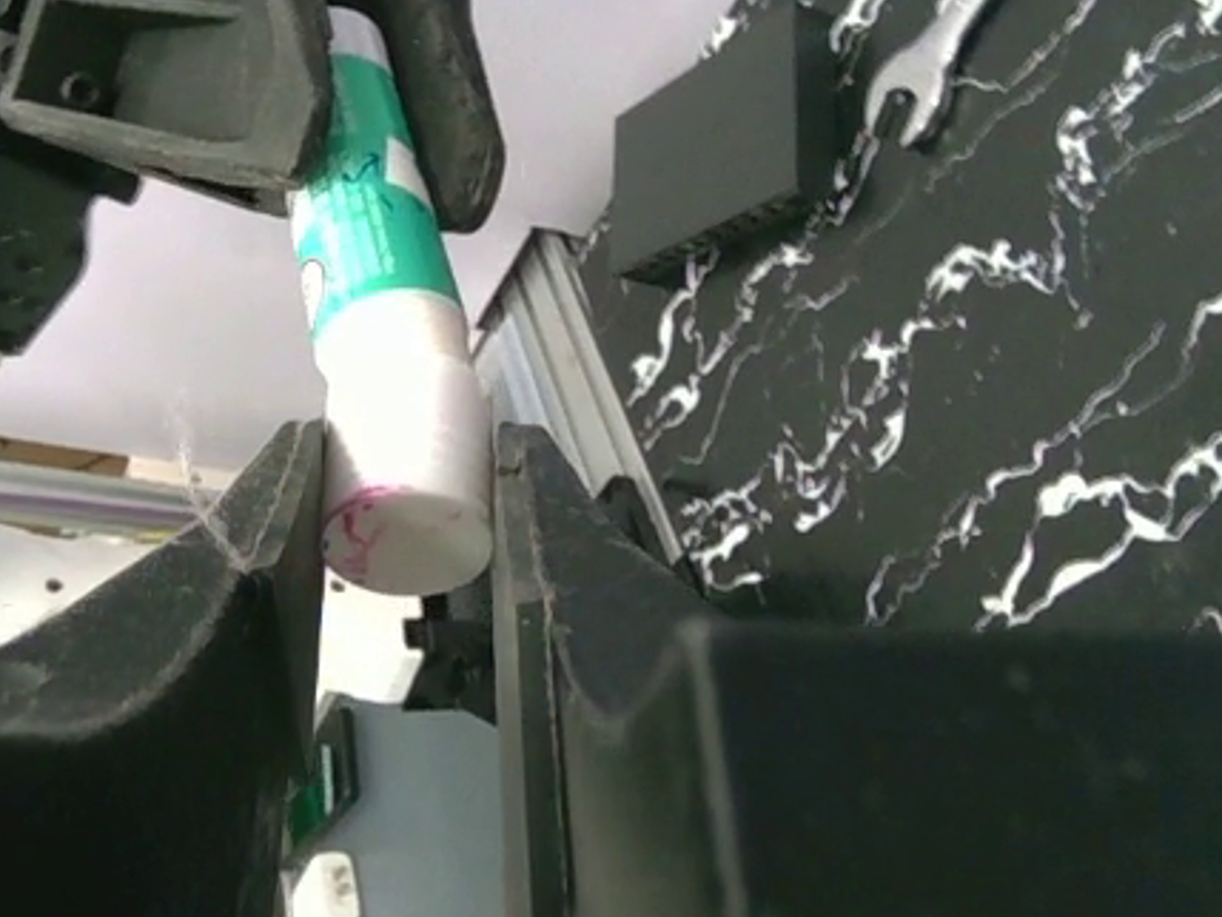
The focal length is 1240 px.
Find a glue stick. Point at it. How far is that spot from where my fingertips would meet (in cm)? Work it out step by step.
Where the fingertips would meet: pixel (412, 444), depth ≈ 14.9 cm
Glue stick: pixel (374, 243), depth ≈ 15.5 cm
Ahead = object depth - fingertip depth = 15.5 - 14.9 = 0.6 cm
Right of the fingertips ≈ -0.5 cm
Down from the fingertips ≈ -2.4 cm
Total distance = sqrt(ahead^2 + right^2 + down^2) = sqrt(0.6^2 + (-0.5)^2 + (-2.4)^2) = 2.5 cm
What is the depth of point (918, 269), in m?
0.53
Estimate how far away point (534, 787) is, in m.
0.09
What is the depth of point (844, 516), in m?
0.53
